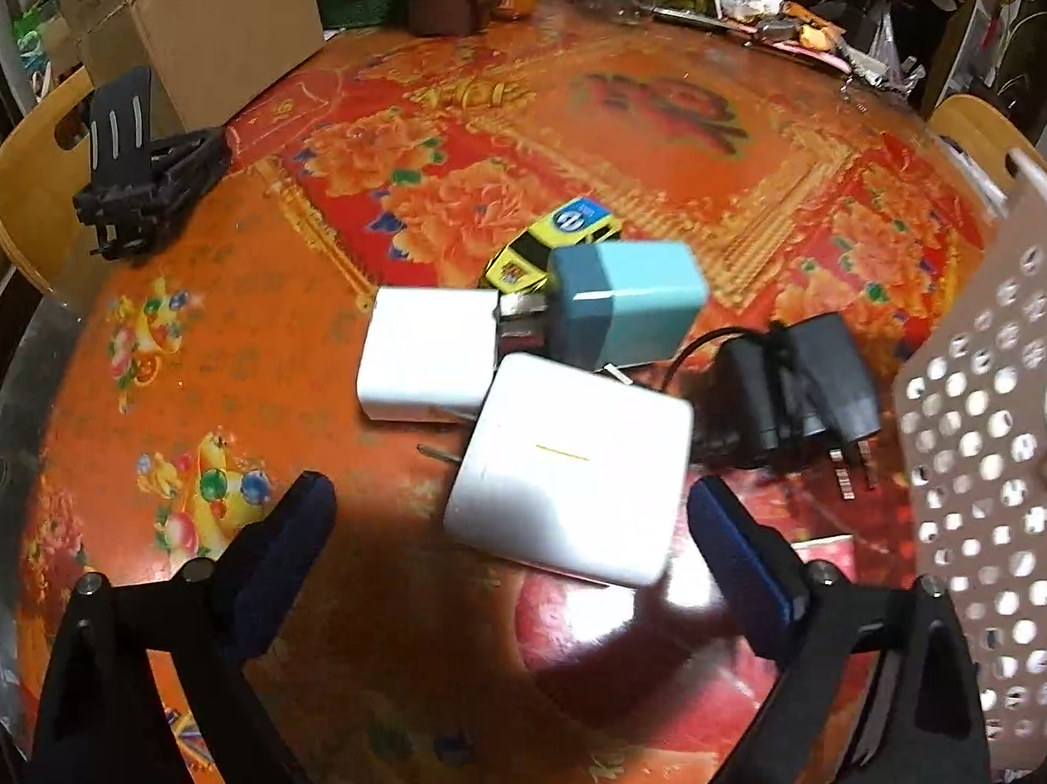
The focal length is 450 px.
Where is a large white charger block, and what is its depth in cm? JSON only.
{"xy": [571, 467], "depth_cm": 10.8}
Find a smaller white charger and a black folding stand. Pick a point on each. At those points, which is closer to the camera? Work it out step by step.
Smaller white charger: at (426, 355), depth ≈ 13.3 cm
Black folding stand: at (148, 178), depth ≈ 17.5 cm
Depths: 13.3 < 17.5
Answer: smaller white charger
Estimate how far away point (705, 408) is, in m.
0.153
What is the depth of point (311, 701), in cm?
9.9
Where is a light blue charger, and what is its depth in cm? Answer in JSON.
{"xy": [628, 301], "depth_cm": 12.3}
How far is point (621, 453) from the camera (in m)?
0.109
